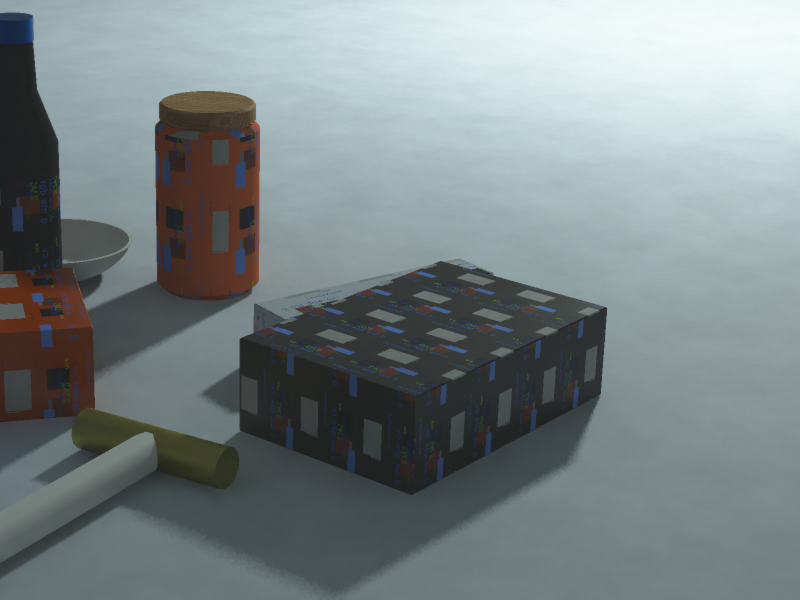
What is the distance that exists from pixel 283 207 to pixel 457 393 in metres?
0.581

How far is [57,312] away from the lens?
1.217m

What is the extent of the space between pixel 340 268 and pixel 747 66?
3.202ft

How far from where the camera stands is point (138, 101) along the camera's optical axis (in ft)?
6.672

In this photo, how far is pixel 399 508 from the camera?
1.098 meters

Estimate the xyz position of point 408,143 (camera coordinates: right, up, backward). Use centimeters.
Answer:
(0.9, 16.4, -190.1)

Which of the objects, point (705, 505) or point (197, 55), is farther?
point (197, 55)

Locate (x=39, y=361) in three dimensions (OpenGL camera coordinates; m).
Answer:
(-0.237, -0.040, -1.191)

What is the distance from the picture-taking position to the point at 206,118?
1.378 m

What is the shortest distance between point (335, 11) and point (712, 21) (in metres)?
0.538

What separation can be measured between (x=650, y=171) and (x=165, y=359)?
690 millimetres

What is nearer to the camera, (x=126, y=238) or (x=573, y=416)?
(x=573, y=416)

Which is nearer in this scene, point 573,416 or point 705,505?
point 705,505

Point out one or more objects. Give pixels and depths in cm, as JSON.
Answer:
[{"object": "box", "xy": [421, 373], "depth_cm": 112.8}, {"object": "hammer", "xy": [112, 473], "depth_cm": 108.5}]

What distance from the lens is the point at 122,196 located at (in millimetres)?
1688

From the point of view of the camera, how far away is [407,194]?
5.659 ft

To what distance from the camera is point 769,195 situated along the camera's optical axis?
1762mm

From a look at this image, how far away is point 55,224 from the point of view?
1347 millimetres
